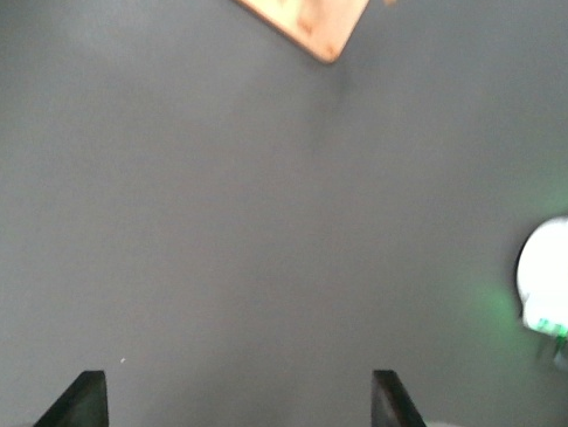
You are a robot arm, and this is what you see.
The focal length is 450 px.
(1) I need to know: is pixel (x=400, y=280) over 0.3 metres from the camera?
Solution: yep
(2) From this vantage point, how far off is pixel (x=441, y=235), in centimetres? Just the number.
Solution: 63.8
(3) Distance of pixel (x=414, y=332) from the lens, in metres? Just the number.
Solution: 0.636
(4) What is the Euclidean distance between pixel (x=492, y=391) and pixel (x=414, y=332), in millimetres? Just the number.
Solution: 175
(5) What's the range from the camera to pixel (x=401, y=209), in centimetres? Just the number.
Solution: 61.5
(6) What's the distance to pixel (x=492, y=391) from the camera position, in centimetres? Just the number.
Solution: 68.6
